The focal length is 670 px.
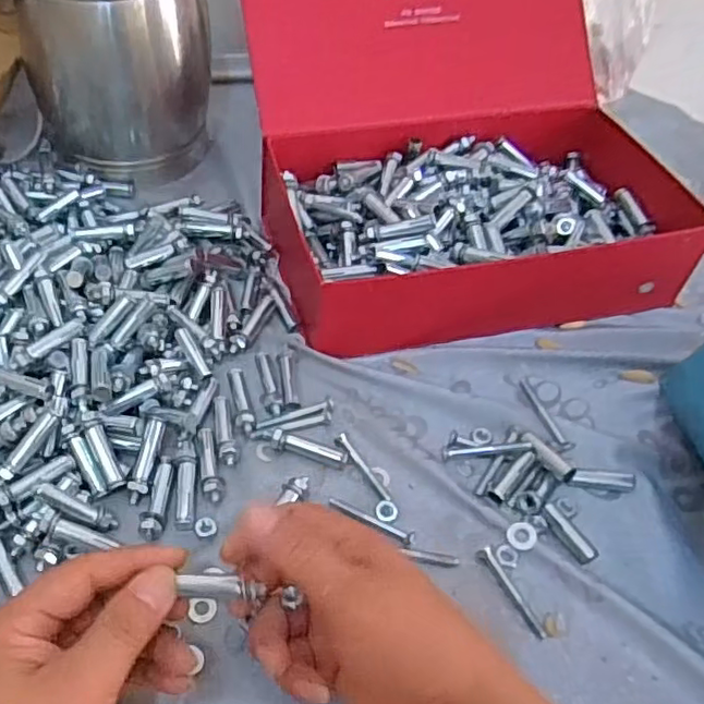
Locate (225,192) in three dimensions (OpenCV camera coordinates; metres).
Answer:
(-0.121, -0.147, 0.621)

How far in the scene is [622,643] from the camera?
1.245ft

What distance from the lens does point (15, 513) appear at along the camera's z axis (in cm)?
36.4

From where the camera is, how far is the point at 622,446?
47.2cm

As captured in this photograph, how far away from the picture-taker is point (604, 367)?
0.526 meters

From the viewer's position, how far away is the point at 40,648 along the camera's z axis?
249 mm

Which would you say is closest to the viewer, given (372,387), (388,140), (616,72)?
(372,387)

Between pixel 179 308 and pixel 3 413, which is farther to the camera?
pixel 179 308

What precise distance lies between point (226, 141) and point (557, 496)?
1.522 ft

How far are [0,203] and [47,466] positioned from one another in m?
0.275

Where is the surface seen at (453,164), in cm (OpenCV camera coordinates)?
(7.9, -15.1, 57.2)

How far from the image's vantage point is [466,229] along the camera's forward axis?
0.518 metres

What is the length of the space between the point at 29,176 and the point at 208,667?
1.497ft

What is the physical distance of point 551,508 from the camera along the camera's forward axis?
1.402ft

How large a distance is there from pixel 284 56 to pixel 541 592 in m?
0.443

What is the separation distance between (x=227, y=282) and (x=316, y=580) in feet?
1.006

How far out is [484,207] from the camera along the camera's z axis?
1.788 ft

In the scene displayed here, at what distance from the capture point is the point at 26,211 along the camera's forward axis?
53.5 cm

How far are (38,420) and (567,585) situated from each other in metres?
0.330

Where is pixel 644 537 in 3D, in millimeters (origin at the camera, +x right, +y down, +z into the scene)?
(176, 115, 429)

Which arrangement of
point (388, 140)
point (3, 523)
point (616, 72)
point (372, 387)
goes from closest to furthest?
point (3, 523) < point (372, 387) < point (388, 140) < point (616, 72)

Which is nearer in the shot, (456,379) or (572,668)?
(572,668)
